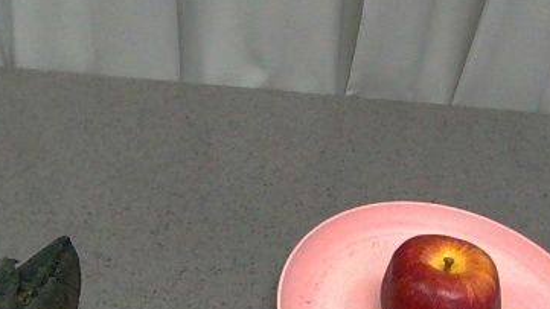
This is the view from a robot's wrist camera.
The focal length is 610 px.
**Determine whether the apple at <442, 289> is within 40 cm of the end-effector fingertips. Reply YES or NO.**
YES

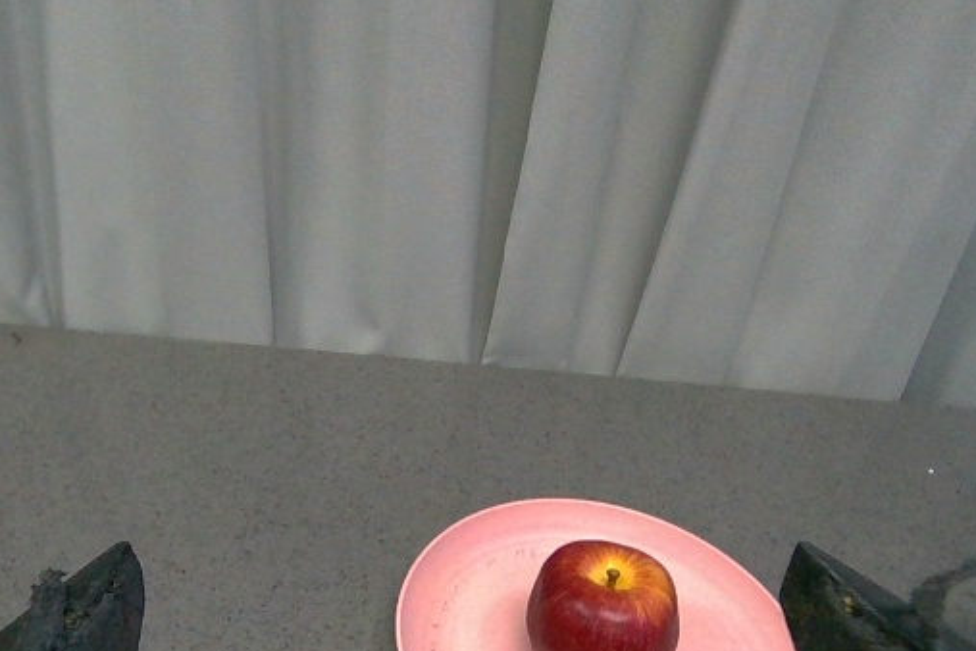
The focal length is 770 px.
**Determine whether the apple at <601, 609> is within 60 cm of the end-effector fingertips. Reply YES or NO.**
YES

